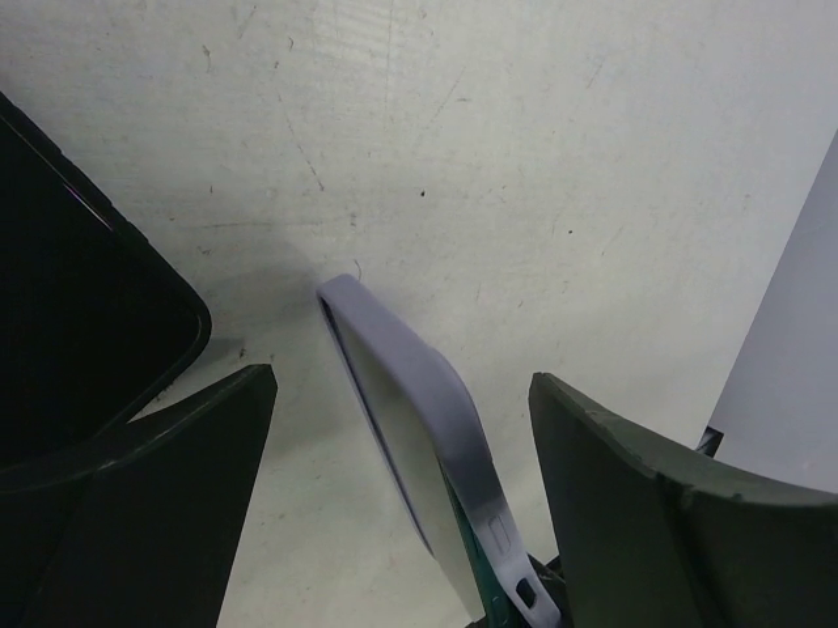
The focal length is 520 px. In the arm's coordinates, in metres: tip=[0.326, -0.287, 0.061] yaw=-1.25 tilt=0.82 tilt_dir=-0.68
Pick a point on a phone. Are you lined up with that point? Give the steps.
Phone: at (102, 326)
Spot straight below the gripper: (318, 324)
Offset right in the image ≈ -0.064 m
Offset up in the image ≈ 0.027 m
Image right, in the arm's axes = (cos(yaw), sin(yaw)) = (cos(-1.25), sin(-1.25)) = (0.315, -0.949)
Image up, in the arm's axes = (-sin(yaw), cos(yaw)) = (0.949, 0.315)
Move = offset right × image right + offset up × image up = -0.064 × (0.315, -0.949) + 0.027 × (0.949, 0.315) = (0.005, 0.069) m
New position = tip + move = (0.326, -0.287) + (0.005, 0.069) = (0.331, -0.218) m
Length of the move = √(0.005² + 0.069²) = 0.069 m
Lined up (within 0.02 m)? 0.069 ≥ 0.02, so no
